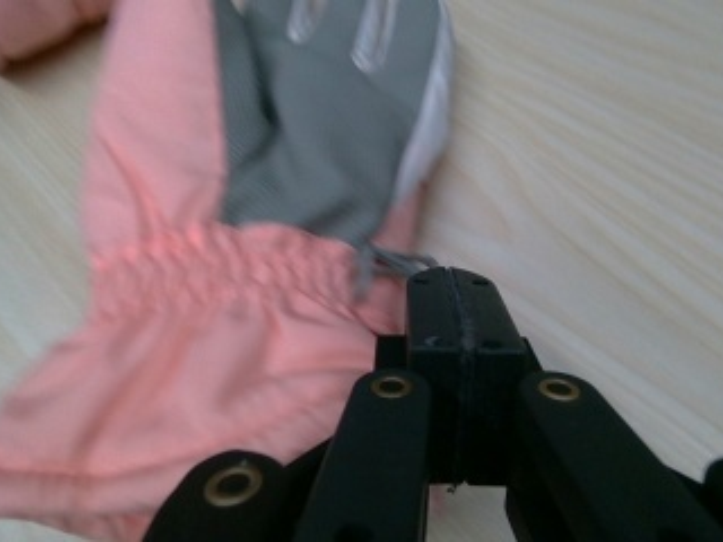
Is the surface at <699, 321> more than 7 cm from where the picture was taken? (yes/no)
yes
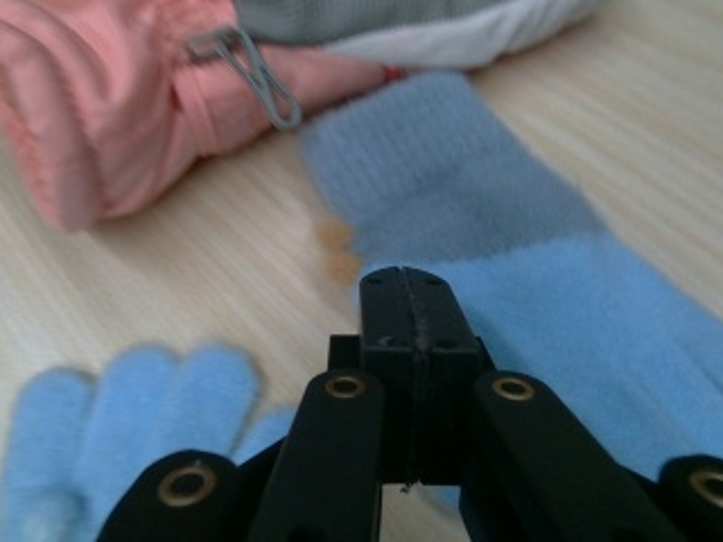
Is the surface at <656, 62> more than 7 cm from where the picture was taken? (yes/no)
yes
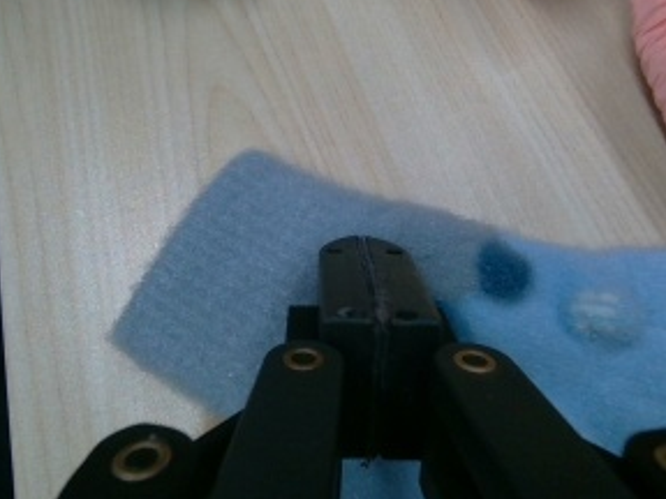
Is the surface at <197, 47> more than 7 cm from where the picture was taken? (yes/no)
yes
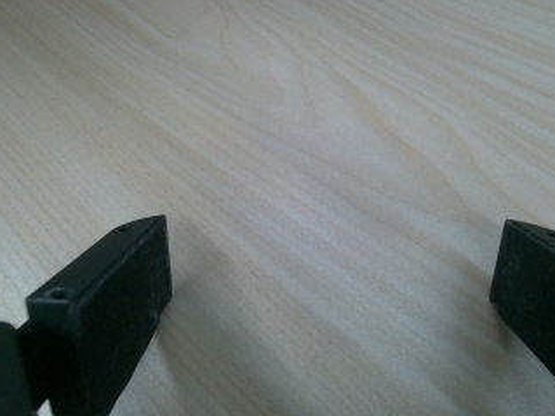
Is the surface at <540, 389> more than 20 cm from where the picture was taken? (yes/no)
no
